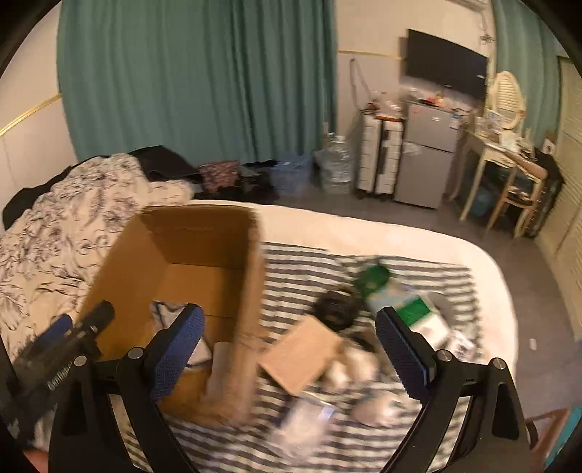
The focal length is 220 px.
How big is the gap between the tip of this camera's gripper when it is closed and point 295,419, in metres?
0.184

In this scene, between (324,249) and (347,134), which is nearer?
(324,249)

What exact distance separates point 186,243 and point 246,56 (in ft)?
6.610

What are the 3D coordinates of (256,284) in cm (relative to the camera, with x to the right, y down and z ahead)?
(-3.8, 4.4, 24.2)

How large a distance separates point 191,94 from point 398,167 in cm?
158.5

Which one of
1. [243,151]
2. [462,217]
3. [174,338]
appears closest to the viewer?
[174,338]

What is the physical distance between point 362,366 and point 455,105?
2006 mm

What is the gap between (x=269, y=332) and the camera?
1.067ft

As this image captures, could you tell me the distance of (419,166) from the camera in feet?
4.368

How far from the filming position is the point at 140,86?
80.0cm

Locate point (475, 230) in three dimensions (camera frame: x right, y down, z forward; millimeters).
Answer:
(1460, -111, 1329)

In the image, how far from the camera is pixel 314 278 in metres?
0.381

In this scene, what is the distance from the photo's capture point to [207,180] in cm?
167.7

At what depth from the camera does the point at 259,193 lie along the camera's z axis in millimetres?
1744

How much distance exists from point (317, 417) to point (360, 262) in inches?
10.71

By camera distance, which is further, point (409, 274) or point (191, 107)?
point (191, 107)

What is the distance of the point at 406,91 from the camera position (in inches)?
50.39

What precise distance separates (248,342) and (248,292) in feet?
0.161

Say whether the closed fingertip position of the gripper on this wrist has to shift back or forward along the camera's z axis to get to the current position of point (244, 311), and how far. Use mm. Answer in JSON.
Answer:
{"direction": "forward", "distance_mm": 67}

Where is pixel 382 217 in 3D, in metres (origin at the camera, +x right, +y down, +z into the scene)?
(0.646, -0.187, 1.490)

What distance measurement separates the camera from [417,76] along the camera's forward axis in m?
1.149

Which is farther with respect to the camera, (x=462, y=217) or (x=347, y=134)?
(x=347, y=134)

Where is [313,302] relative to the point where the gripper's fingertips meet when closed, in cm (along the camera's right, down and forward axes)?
(3.6, 5.9, 22.6)

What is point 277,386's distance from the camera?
26.3 centimetres

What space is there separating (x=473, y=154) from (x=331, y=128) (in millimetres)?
1235

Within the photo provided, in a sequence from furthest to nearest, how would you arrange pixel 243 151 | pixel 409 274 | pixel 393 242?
pixel 243 151, pixel 393 242, pixel 409 274

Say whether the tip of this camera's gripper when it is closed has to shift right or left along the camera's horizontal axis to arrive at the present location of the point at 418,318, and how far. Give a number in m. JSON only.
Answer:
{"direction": "right", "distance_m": 0.159}
